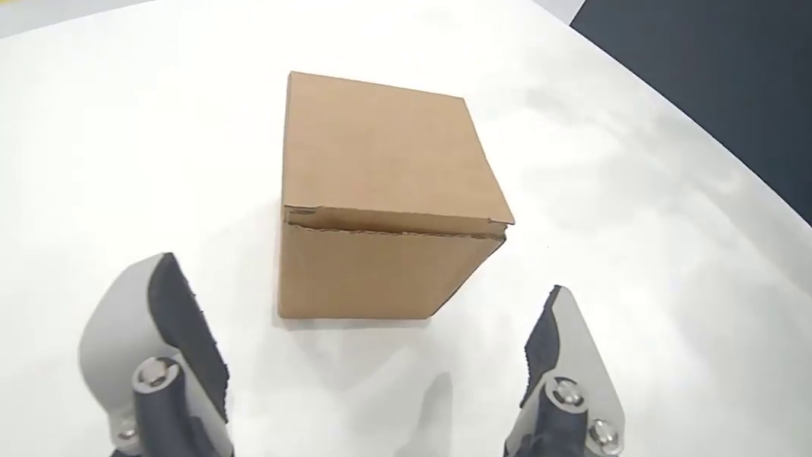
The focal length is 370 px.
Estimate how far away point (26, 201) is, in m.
0.188
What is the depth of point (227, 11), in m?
0.303
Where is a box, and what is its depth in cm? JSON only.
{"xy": [395, 207], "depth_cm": 12.2}
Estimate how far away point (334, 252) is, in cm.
13.8
